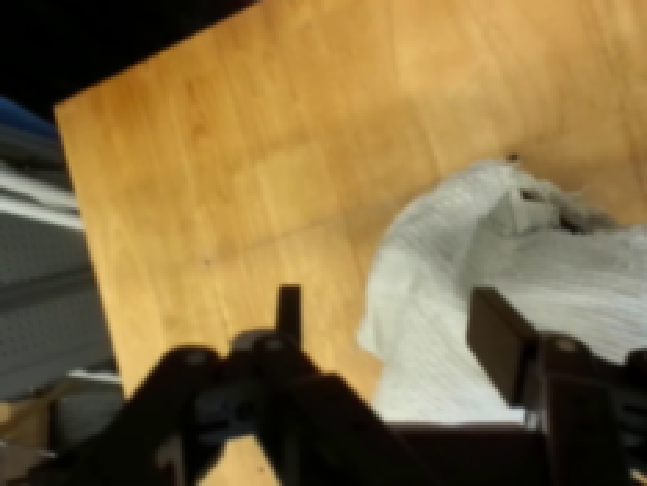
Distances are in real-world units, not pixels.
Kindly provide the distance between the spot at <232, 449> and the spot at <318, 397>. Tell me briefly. approx 0.468 meters
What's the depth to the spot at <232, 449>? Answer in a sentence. The camera is 0.513 meters from the spot at <232, 449>.
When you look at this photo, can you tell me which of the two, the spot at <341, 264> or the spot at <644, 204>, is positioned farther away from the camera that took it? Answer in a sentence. The spot at <341, 264> is further away.
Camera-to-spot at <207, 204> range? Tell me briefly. Depth: 0.509 meters.
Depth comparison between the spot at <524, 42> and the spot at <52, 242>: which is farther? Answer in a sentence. The spot at <52, 242> is deeper.
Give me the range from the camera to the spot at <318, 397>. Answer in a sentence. I'd estimate 0.095 meters.
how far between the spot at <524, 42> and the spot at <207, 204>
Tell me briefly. approx 0.324 meters
